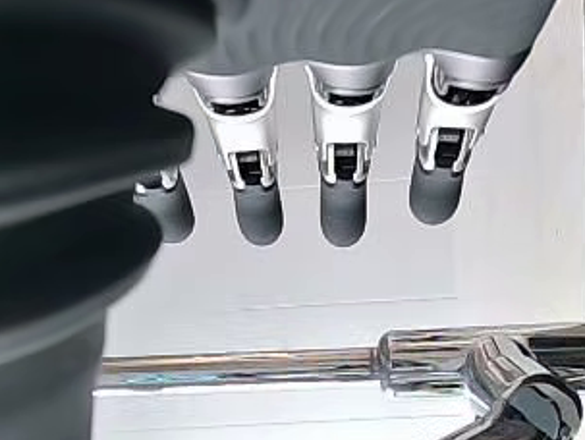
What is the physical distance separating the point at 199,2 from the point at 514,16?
50 mm

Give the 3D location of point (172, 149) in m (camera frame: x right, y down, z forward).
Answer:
(-0.013, -0.008, 0.069)

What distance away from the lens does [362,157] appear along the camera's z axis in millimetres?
170

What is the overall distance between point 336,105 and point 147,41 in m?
0.084

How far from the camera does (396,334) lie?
1.095 feet

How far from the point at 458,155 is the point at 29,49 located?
13.1cm

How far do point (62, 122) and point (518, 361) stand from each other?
0.899ft

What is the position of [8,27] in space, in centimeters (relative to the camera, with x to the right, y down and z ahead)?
(-2.3, -1.5, 5.2)

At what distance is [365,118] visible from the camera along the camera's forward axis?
151 mm

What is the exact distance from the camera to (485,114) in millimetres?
154

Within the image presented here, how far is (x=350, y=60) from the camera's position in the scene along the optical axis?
3.87 inches

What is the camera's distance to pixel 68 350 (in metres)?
0.060

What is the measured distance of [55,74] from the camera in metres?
0.056

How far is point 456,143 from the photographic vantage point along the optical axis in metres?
0.163

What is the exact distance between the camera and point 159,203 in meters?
0.210

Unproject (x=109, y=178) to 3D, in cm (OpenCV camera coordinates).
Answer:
(-1.8, -0.4, 6.1)
